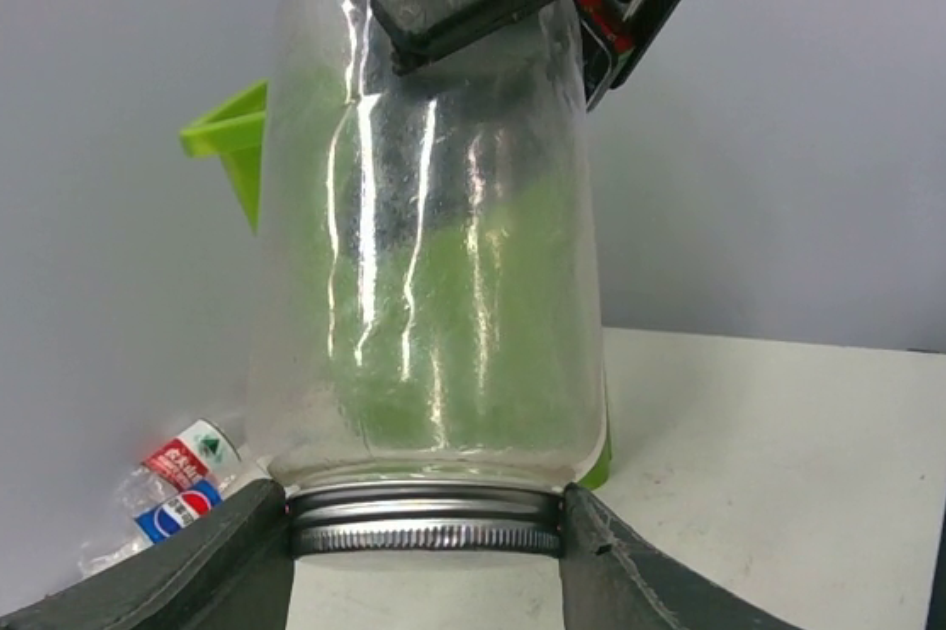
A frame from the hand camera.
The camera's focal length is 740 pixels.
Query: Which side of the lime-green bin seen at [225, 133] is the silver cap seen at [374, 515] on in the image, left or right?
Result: Right.
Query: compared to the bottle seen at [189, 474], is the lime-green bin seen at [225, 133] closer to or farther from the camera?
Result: Closer.
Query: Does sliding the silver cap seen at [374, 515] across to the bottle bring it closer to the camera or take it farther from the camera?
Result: Farther.
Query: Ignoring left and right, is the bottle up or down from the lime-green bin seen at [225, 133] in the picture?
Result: Down.
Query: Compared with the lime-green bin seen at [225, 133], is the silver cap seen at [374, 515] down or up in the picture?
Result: Down.
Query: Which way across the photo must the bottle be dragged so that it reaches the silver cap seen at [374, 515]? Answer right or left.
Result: Right.
